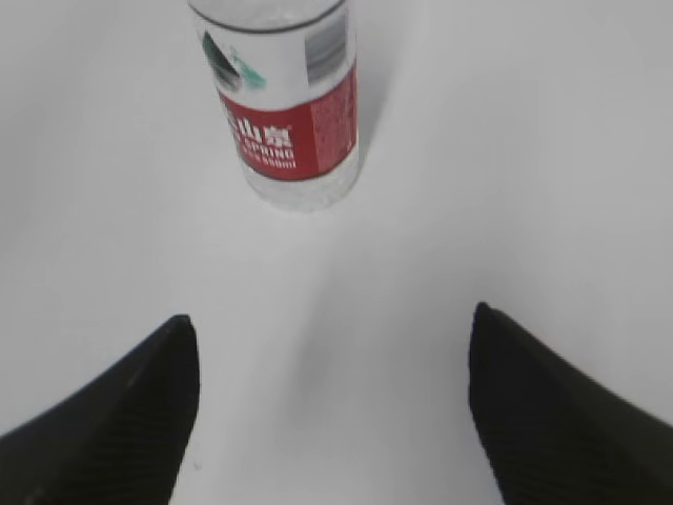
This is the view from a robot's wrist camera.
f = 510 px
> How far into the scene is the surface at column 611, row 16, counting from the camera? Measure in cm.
Roughly 34.4cm
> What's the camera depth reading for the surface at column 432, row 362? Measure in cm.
Roughly 24.0cm
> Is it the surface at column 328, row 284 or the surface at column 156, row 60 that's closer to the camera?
The surface at column 328, row 284
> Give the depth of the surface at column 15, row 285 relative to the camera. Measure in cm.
Roughly 26.8cm
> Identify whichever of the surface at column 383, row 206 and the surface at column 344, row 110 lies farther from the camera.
The surface at column 383, row 206
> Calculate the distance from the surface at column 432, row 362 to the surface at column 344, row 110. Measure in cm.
Roughly 12.1cm
